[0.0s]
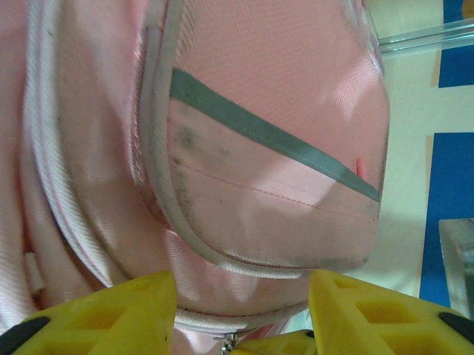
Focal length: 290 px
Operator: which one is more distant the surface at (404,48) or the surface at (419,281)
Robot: surface at (404,48)
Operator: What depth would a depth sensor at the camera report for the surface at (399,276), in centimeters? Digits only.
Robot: 63.1
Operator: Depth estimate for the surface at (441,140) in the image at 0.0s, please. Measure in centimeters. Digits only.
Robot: 64.5
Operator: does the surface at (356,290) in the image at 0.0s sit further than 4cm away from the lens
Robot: Yes.
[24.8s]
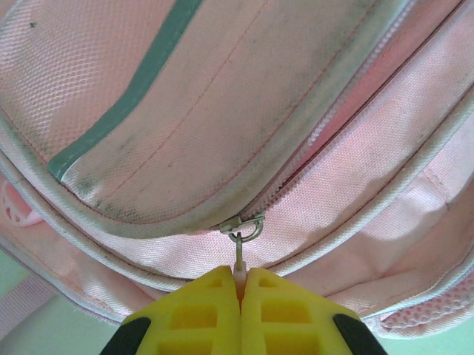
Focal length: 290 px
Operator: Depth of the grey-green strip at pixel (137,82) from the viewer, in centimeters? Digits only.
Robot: 10.8
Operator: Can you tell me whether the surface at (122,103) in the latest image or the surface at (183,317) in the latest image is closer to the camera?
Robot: surface at (183,317) in the latest image
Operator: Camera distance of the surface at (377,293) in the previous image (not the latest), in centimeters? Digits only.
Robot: 7.3
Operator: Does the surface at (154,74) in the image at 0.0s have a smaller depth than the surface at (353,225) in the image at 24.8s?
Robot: Yes.
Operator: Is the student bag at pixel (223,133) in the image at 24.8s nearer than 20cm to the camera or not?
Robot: Yes.
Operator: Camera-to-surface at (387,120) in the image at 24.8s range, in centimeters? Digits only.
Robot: 10.8
